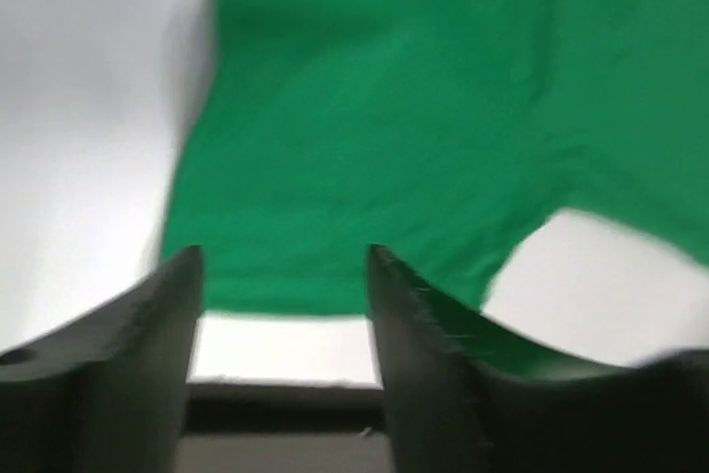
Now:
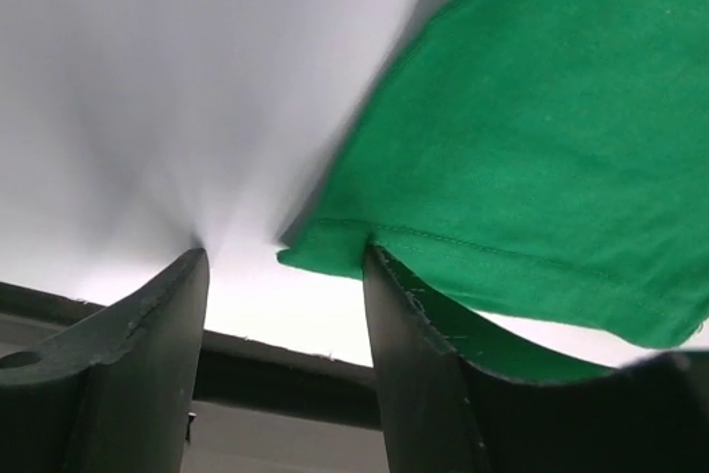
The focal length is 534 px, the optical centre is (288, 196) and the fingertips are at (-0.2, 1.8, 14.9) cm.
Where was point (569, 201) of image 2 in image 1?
[338, 230]
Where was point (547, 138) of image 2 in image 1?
[299, 195]
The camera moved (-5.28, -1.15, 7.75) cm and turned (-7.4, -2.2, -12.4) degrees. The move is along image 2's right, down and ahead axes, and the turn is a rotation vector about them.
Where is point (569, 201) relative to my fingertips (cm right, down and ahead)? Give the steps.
Match in image 1: (338, 230)
Lens distortion: small
Without the rotation = (338, 230) rotated by (7.4, 2.2, 12.4) degrees = (358, 174)
Shift in x = 358 - 569 = -211 px
Pixels from centre = 358 - 288 = 70 px
Depth = (focal length * move right - pixels from centre * move ahead) / shift = (534 * (-5.28) - 70 * 7.75) / (-211) = (-2819.52 - 542.5) / (-211) = -3362.02 / (-211) = 15.9 cm
Right of the camera = (x - centre x) * depth / focal length = (569 - 288) * 15.9 / 534 = 8.4 cm
Down from the camera = (y - centre y) * depth / focal length = (201 - 196) * 15.9 / 534 = 0.1 cm
From the fingertips = (right, down, depth) - fingertips = (8.4, 0.1, 15.9) - (-0.2, 1.8, 14.9) = (8.6, -1.7, 1.0) cm
Between the fingers? no
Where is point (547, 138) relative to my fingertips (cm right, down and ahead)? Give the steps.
Match in image 1: (299, 195)
Lens distortion: small
Without the rotation = (299, 195) rotated by (7.4, 2.2, 12.4) degrees = (327, 131)
Shift in x = 327 - 547 = -220 px
Pixels from centre = 327 - 288 = 39 px
Depth = (focal length * move right - pixels from centre * move ahead) / shift = (534 * (-5.28) - 39 * 7.75) / (-220) = (-2819.52 - 302.25) / (-220) = -3121.77 / (-220) = 14.2 cm
Right of the camera = (x - centre x) * depth / focal length = (547 - 288) * 14.2 / 534 = 6.9 cm
Down from the camera = (y - centre y) * depth / focal length = (138 - 196) * 14.2 / 534 = -1.5 cm
From the fingertips = (right, down, depth) - fingertips = (6.9, -1.5, 14.2) - (-0.2, 1.8, 14.9) = (7.1, -3.3, -0.7) cm
Between the fingers? no
